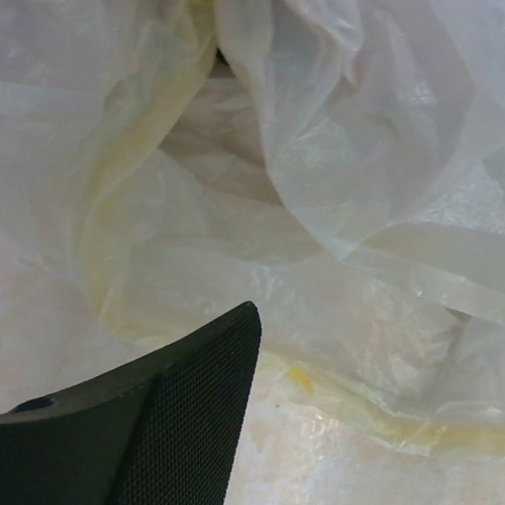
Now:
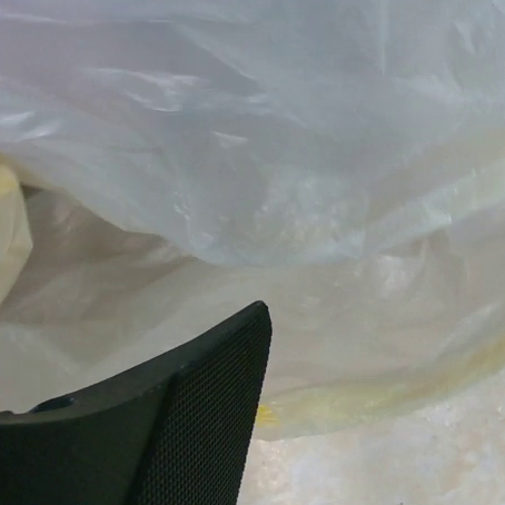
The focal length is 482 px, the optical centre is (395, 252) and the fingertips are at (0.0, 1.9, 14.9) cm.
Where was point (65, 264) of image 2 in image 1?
[223, 145]
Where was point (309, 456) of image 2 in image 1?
[337, 460]
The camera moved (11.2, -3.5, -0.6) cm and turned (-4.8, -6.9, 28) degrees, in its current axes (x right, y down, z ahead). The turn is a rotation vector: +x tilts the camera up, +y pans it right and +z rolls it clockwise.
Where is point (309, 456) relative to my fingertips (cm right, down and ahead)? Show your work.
In image 1: (337, 460)
Lens distortion: small
Corrected for the turn = (337, 460) rotated by (4.8, 6.9, -28) degrees = (486, 405)
Disparity in x = 486 − 309 = 177 px
Pixels from centre = 486 − 395 = 91 px
Depth = (focal length × move right − pixels from centre × move ahead) / disparity = (482 × 11.2 − 91 × (-0.6)) / 177 = (5398.4 − (-54.6)) / 177 = 5453 / 177 = 30.8 cm
Right of the camera = (x − centre x) × depth / focal length = (309 − 395) × 30.8 / 482 = -5.5 cm
Down from the camera = (y − centre y) × depth / focal length = (456 − 252) × 30.8 / 482 = 13.0 cm
From the fingertips = (right, down, depth) − fingertips = (-5.5, 13.0, 30.8) − (0.0, 1.9, 14.9) = (-5.5, 11.1, 15.9) cm
Between the fingers? no
